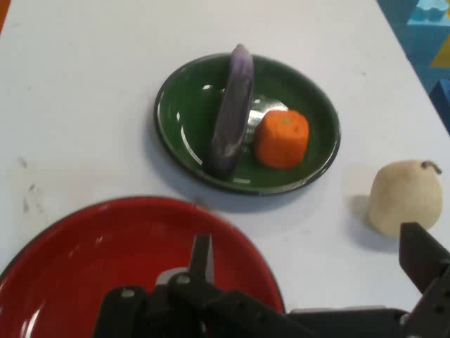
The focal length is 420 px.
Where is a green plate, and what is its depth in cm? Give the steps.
Location: (190, 95)
Edges: (155, 119), (340, 129)
Apparent size = √((340 − 155)² + (129 − 119)²) = 185 px
Physical size ≈ 21.9 cm
Depth = focal length × physical size ÷ apparent size = 420 × 21.9 ÷ 185 = 49.7 cm
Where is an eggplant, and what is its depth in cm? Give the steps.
Location: (230, 127)
Edges: (219, 109), (248, 116)
Apparent size = √((248 − 219)² + (116 − 109)²) = 30 px
Physical size ≈ 3.4 cm
Depth = focal length × physical size ÷ apparent size = 420 × 3.4 ÷ 30 = 47.6 cm
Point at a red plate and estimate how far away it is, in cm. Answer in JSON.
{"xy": [111, 244], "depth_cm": 40.8}
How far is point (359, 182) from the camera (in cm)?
51.2
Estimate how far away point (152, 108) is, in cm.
53.2
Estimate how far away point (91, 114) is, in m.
0.510
